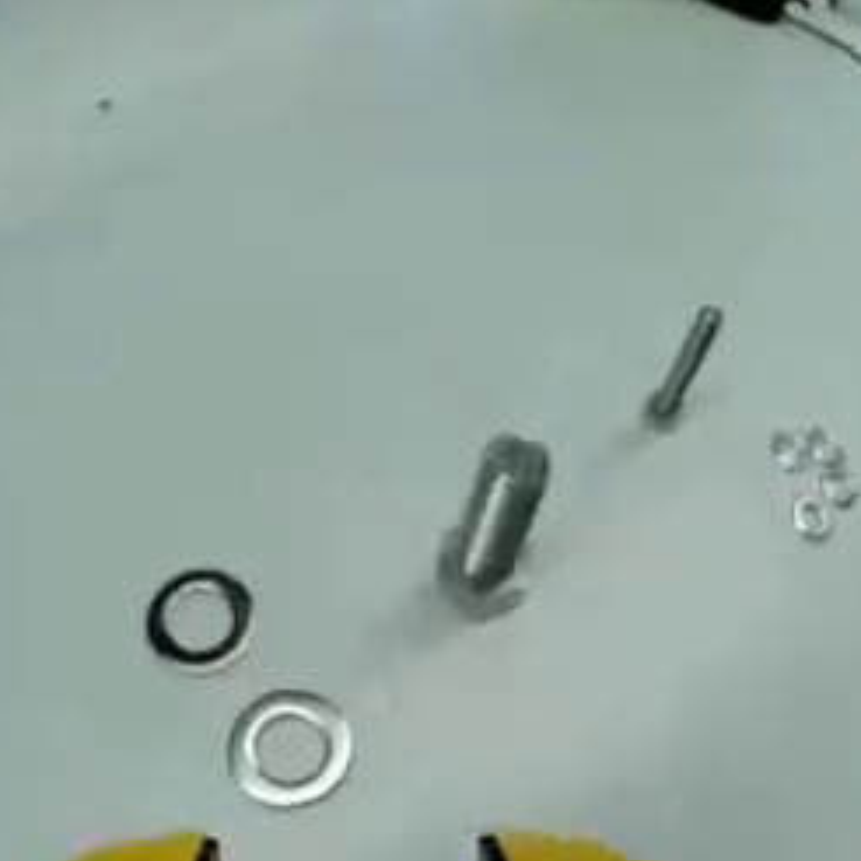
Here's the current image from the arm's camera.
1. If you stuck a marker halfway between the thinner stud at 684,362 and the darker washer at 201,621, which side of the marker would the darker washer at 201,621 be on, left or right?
Left
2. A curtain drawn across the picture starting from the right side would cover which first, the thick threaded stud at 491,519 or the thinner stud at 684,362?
The thinner stud
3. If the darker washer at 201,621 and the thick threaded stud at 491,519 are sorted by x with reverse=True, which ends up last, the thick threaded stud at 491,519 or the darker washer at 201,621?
The darker washer
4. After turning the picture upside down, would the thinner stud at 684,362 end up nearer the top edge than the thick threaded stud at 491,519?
No
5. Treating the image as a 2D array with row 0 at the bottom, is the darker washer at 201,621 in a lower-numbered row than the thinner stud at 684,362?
Yes
